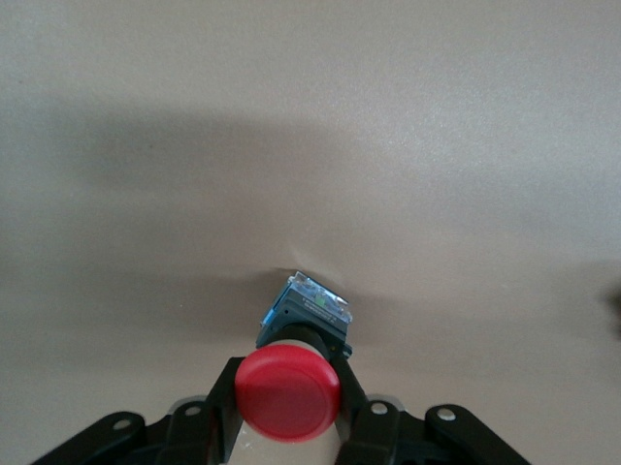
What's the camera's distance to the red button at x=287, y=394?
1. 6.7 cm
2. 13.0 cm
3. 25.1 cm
2

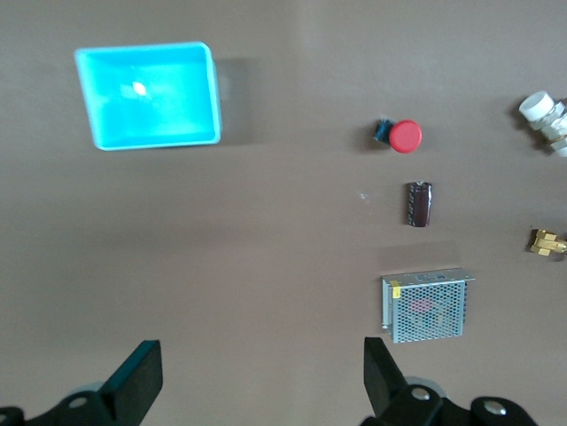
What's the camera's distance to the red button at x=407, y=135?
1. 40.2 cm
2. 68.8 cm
1

